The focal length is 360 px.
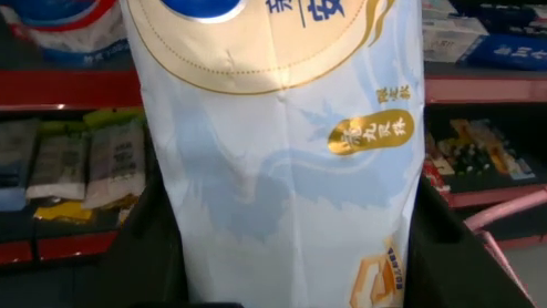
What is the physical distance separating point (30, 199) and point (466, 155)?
104.1 cm

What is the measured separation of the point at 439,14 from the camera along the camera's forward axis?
49.4cm

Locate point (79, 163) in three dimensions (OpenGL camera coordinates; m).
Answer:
(-0.388, -0.019, -0.690)

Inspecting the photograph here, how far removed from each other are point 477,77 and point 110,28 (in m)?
0.48

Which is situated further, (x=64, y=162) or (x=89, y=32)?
(x=64, y=162)

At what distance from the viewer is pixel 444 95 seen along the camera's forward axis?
52.4 cm

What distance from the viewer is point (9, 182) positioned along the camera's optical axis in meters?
0.63

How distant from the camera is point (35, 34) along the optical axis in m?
0.31

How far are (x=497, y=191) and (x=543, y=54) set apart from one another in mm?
521

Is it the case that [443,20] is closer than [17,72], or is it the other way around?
[17,72]

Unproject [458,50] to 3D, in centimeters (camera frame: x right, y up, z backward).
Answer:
(25.0, 14.1, -50.6)

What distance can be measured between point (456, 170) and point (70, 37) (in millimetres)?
938

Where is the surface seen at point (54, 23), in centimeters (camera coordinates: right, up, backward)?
(-19.6, 11.6, -30.6)

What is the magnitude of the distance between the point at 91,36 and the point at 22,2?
0.191 feet

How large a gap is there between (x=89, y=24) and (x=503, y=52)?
0.54 m

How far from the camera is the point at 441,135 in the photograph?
1.02 meters

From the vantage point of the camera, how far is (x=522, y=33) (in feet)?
1.74

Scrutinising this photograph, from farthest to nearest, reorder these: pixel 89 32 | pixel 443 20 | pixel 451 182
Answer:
pixel 451 182 > pixel 443 20 > pixel 89 32

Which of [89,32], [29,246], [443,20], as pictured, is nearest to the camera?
[89,32]

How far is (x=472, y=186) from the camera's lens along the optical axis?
3.127 feet

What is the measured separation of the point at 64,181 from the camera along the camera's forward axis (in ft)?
2.17

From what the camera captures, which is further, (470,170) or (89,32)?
(470,170)

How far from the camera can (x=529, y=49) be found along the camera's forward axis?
0.54m
